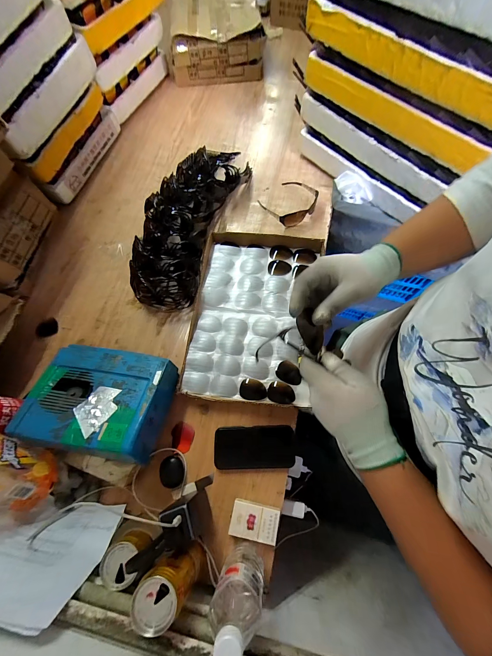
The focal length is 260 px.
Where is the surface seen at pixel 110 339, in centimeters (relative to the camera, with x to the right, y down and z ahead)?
(-33.5, 3.2, 66.9)

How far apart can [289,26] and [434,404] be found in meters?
1.613

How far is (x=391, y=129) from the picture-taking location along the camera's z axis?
0.601 metres

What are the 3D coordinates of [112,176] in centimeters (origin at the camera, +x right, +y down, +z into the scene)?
(-41.2, -46.6, 85.4)

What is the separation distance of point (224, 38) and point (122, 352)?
111.6 cm

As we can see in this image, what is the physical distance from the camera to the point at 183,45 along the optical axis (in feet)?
3.015

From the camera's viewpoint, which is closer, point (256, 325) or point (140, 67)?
point (256, 325)

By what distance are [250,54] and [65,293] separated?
1.046 metres

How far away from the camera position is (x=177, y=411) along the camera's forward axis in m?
0.581

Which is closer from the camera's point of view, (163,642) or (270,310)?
(163,642)

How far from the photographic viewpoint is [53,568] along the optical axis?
0.398 m

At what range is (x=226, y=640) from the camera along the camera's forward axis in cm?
26.7

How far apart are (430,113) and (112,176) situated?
0.851 metres

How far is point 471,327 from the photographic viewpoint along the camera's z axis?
0.242 metres

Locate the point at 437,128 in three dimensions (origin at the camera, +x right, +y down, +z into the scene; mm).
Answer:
(398, -409, 540)

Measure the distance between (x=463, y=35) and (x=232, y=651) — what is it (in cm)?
94.1

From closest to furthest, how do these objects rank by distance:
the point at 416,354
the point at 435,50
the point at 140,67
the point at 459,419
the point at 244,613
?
the point at 459,419, the point at 416,354, the point at 244,613, the point at 435,50, the point at 140,67

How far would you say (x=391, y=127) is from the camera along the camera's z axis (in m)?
0.599

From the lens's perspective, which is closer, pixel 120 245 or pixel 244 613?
pixel 244 613

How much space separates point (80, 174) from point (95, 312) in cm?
45.0

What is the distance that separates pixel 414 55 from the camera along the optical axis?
1.650ft

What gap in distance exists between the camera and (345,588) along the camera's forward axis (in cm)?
57.2

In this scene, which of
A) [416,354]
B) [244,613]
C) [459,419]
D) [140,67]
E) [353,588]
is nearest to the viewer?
[459,419]
